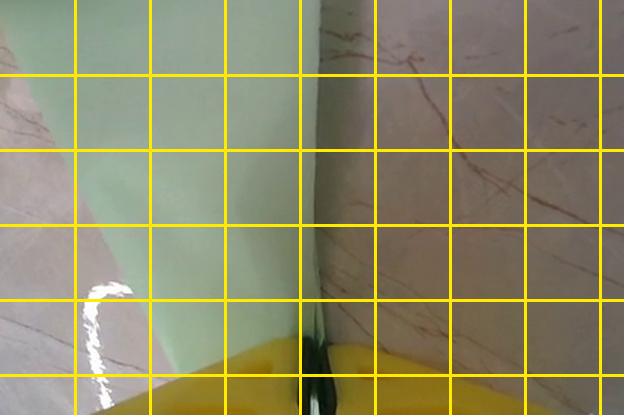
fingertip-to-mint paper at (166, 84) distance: 50mm.
